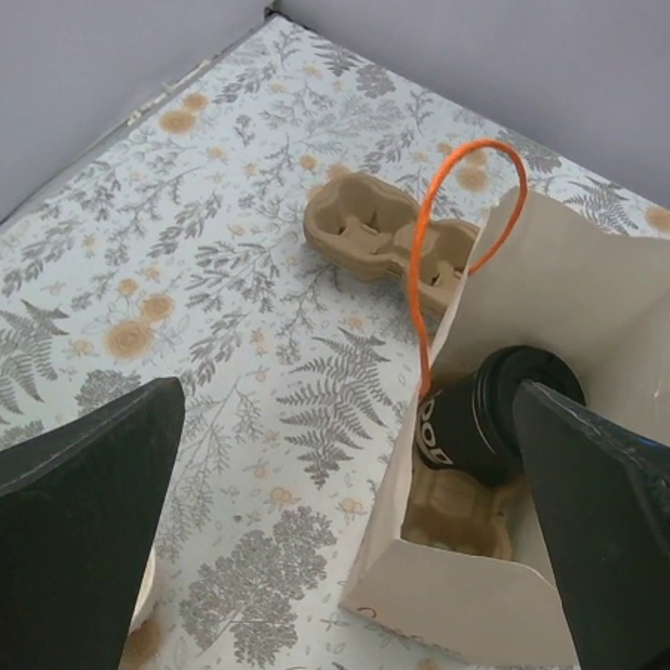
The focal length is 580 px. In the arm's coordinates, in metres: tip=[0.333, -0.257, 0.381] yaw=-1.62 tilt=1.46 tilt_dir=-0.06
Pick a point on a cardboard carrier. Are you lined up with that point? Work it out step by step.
Cardboard carrier: pixel (463, 515)
Spot straight below the gripper: (295, 598)
Offset right in the image: about 0.124 m
Offset up in the image: about 0.056 m
Image right, in the arm's axes = (cos(yaw), sin(yaw)) = (cos(-1.62), sin(-1.62)) = (-0.049, -0.999)
Image up, in the arm's axes = (-sin(yaw), cos(yaw)) = (0.999, -0.049)
Move = offset right * image right + offset up * image up = 0.124 * (-0.049, -0.999) + 0.056 * (0.999, -0.049) = (0.050, -0.127) m
New position = tip + move = (0.333, -0.257) + (0.050, -0.127) = (0.383, -0.384) m
Length of the move = sqrt(0.050^2 + (-0.127)^2) = 0.136 m
Lined up (within 0.02 m)? 0.136 >= 0.02, so no
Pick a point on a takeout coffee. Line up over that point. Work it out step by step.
Takeout coffee: pixel (482, 414)
Spot straight below the gripper: (295, 598)
Offset right in the image: about 0.114 m
Offset up in the image: about 0.099 m
Image right, in the arm's axes = (cos(yaw), sin(yaw)) = (cos(-1.62), sin(-1.62)) = (-0.049, -0.999)
Image up, in the arm's axes = (-sin(yaw), cos(yaw)) = (0.999, -0.049)
Move = offset right * image right + offset up * image up = 0.114 * (-0.049, -0.999) + 0.099 * (0.999, -0.049) = (0.093, -0.119) m
New position = tip + move = (0.333, -0.257) + (0.093, -0.119) = (0.426, -0.376) m
Length of the move = sqrt(0.093^2 + (-0.119)^2) = 0.151 m
Lined up before moving (within 0.02 m)? 0.151 >= 0.02, so no
